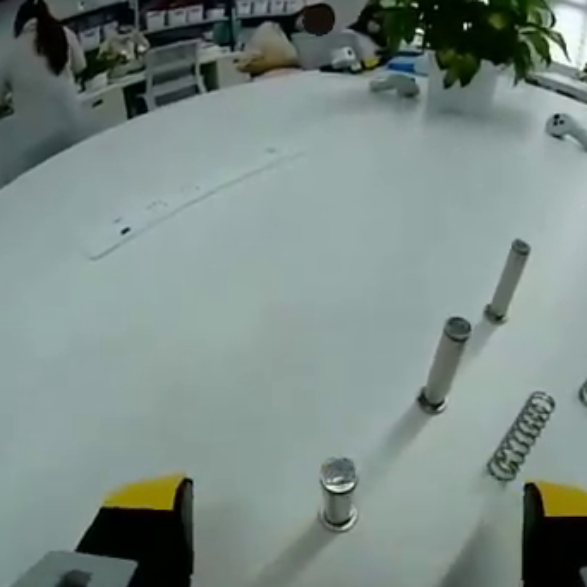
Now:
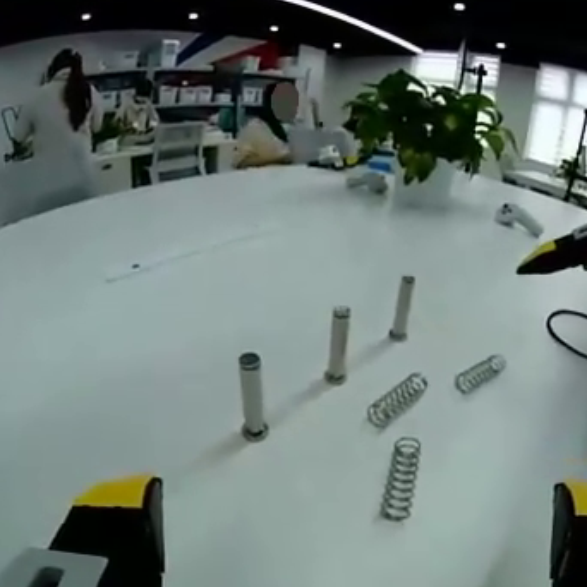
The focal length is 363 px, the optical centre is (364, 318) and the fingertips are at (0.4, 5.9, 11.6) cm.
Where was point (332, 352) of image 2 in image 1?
[435, 375]
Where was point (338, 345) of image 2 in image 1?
[447, 369]
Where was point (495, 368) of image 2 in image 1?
out of view
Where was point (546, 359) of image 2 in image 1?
out of view
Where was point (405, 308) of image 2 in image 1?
[513, 284]
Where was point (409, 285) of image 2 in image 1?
[521, 257]
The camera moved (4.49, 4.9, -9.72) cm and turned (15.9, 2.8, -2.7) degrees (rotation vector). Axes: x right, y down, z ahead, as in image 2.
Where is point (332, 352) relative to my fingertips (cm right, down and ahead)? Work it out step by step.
Same point in image 1: (435, 375)
Lens distortion: small
Corrected for the turn = (435, 375) rotated by (-15.9, -2.8, 2.7) degrees = (417, 488)
Shift in y = 488 - 352 = 136 px
Pixels from centre = 488 - 318 = 170 px
Depth = (focal length × move down - pixels from centre × move ahead) / shift = (363 × 4.9 - 170 × (-9.72)) / 136 = (1778.7 - (-1652.4)) / 136 = 3431.1 / 136 = 25.2 cm
Right of the camera = (x - centre x) × depth / focal length = (332 - 364) × 25.2 / 363 = -2.2 cm
Down from the camera = (y - centre y) × depth / focal length = (352 - 318) × 25.2 / 363 = 2.4 cm
From the fingertips = (right, down, depth) - fingertips = (-2.2, 2.4, 25.2) - (0.4, 5.9, 11.6) = (-2.6, -3.5, 13.6) cm
Between the fingers? no
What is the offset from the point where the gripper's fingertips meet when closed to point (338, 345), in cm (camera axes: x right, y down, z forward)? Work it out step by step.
Same point in image 1: (447, 369)
Lens distortion: small
Corrected for the turn = (447, 369) rotated by (-15.9, -2.8, 2.7) degrees = (429, 482)
Shift in y = 482 - 345 = 137 px
Pixels from centre = 482 - 318 = 164 px
Depth = (focal length × move down - pixels from centre × move ahead) / shift = (363 × 4.9 - 164 × (-9.72)) / 137 = (1778.7 - (-1594.08)) / 137 = 3372.78 / 137 = 24.6 cm
Right of the camera = (x - centre x) × depth / focal length = (338 - 364) × 24.6 / 363 = -1.8 cm
Down from the camera = (y - centre y) × depth / focal length = (345 - 318) × 24.6 / 363 = 1.8 cm
From the fingertips = (right, down, depth) - fingertips = (-1.8, 1.8, 24.6) - (0.4, 5.9, 11.6) = (-2.2, -4.1, 13.0) cm
Between the fingers? no
